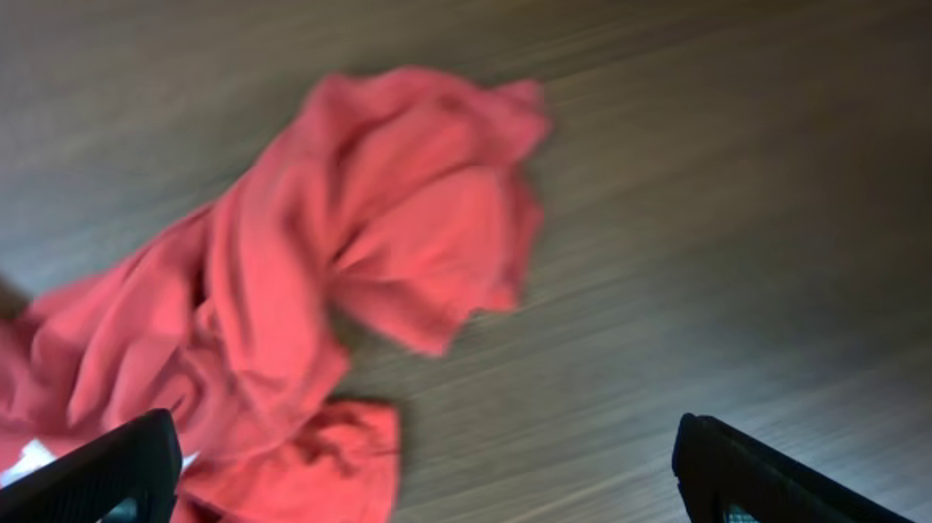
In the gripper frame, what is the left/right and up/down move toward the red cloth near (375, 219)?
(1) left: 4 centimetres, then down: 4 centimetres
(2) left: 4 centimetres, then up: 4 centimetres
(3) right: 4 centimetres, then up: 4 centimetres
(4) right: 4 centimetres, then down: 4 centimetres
1
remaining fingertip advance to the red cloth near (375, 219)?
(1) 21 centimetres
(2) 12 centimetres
1
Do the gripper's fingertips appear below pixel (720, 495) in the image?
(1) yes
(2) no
2
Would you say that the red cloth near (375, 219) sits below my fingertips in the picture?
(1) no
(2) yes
1
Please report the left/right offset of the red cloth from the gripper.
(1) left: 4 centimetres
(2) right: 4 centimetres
1
